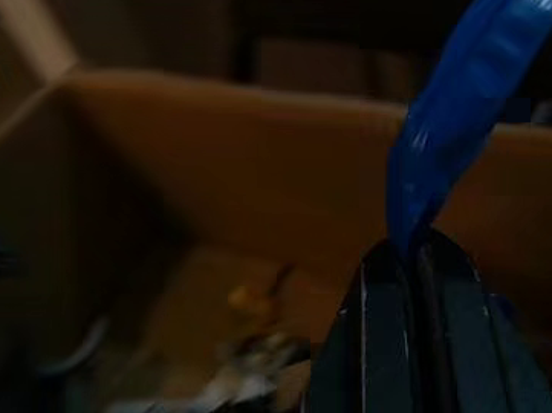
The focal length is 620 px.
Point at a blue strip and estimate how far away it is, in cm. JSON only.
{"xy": [470, 103], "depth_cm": 9.8}
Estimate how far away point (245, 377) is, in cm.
42.0
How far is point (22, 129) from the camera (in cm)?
40.1
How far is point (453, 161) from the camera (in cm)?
9.9
